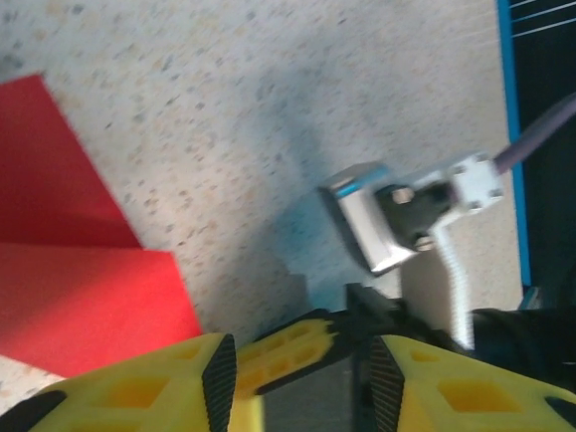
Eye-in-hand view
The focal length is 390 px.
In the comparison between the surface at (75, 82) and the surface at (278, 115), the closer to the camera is the surface at (75, 82).
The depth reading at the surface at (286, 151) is 20.0 cm.
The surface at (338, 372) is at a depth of 13.5 cm.
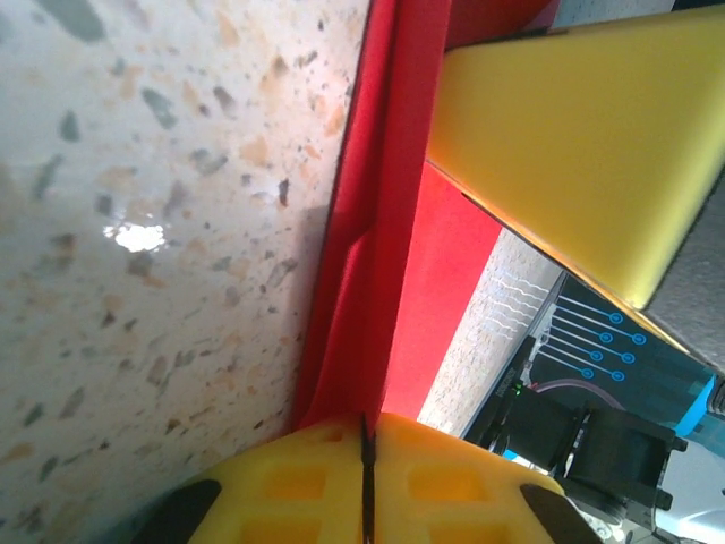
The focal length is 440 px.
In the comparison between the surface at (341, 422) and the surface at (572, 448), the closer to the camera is the surface at (341, 422).
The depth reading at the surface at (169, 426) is 5.5 cm.
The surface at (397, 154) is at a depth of 6.6 cm.
